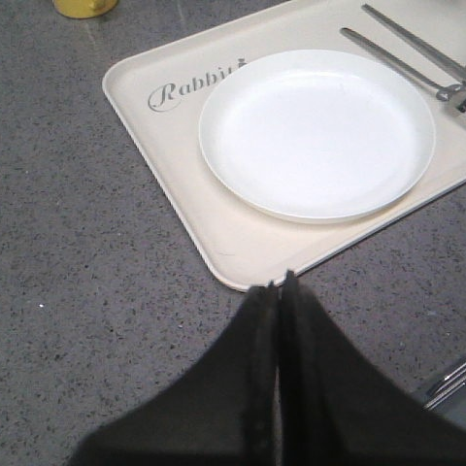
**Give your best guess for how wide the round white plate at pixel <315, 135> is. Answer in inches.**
Around 7.1 inches, I'd say.

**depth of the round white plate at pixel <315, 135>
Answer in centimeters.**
Around 38.7 centimeters.

